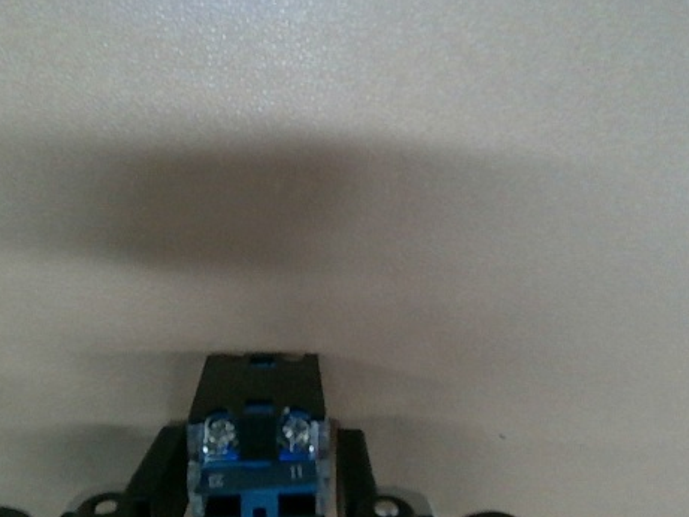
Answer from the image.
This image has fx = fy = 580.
please estimate depth for the spot at pixel (0, 404)
(Unit: millimetres) Answer in a sentence. Answer: As far as I can tell, the spot at pixel (0, 404) is 147 mm from the camera.
camera to the spot at pixel (544, 320) distance pls
(Unit: millimetres) Answer in a sentence. Answer: Looking through the camera, the spot at pixel (544, 320) is about 156 mm away.
Estimate how far from the lens the spot at pixel (24, 136) is. (Unit: millimetres) Answer in a sentence. Answer: The distance between the lens and the spot at pixel (24, 136) is 131 mm.
What is the true 3D distance from the spot at pixel (24, 136) to the spot at pixel (519, 56)? (Unit: millimetres) Answer in a sentence. Answer: The distance separating the spot at pixel (24, 136) and the spot at pixel (519, 56) is roughly 118 mm.
Find the distance between the spot at pixel (181, 371) and the camera. (Unit: millimetres) Answer in a sentence. Answer: The estimated depth of the spot at pixel (181, 371) from the camera is 150 mm.
How far into the scene is the spot at pixel (519, 56), counting from the camera? (Unit: millimetres) Answer in a sentence. Answer: The camera is separated from the spot at pixel (519, 56) by 138 mm.
